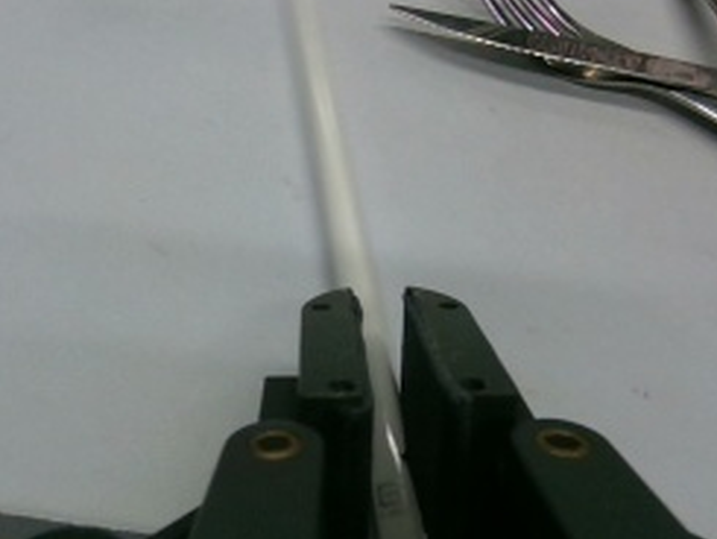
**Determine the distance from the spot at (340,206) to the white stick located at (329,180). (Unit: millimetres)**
about 8 mm

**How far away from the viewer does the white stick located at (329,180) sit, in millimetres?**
about 141 mm

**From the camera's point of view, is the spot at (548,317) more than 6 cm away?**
yes

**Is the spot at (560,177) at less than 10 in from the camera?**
yes

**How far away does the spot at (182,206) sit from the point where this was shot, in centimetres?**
about 13.2 cm

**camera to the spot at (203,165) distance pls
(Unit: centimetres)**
about 14.1 cm

